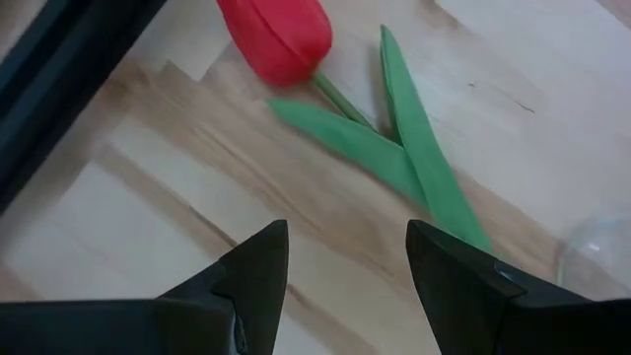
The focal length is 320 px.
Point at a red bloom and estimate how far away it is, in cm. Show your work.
Position in the image: (279, 29)
Edge pixels: (235, 42), (330, 42)
Span in pixels = 330 − 235 = 95 px
Actual span ≈ 3.6 cm
Depth = focal length × actual span ÷ span in pixels = 320 × 3.6 ÷ 95 = 12.1 cm
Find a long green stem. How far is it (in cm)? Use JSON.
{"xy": [320, 80], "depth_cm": 13.6}
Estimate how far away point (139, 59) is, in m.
0.14
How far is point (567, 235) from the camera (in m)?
0.14
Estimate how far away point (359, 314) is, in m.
0.14
